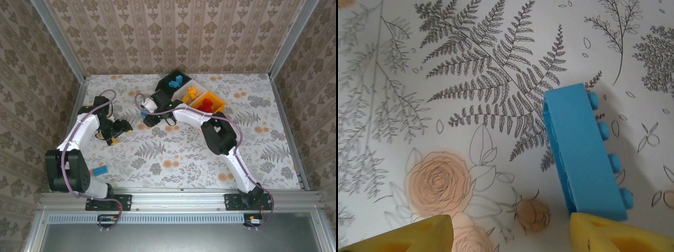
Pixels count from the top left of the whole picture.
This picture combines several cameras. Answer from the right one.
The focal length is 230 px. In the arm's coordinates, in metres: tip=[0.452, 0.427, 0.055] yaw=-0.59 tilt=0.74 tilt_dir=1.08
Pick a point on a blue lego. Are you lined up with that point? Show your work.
Blue lego: at (584, 153)
Where the gripper would land if lowered vertically: (516, 220)
Gap right in the image ≈ 0.032 m
Gap up in the image ≈ 0.029 m
Image right, in the arm's axes = (cos(yaw), sin(yaw)) = (cos(-0.59), sin(-0.59)) = (0.831, -0.556)
Image up, in the arm's axes = (-sin(yaw), cos(yaw)) = (0.556, 0.831)
Move = gap right × image right + gap up × image up = 0.032 × (0.831, -0.556) + 0.029 × (0.556, 0.831) = (0.043, 0.006) m
New position = tip + move = (0.452, 0.427) + (0.043, 0.006) = (0.495, 0.433) m
Length of the move = √(0.043² + 0.006²) = 0.043 m
Lined up (within 0.02 m)? 0.043 ≥ 0.02, so no
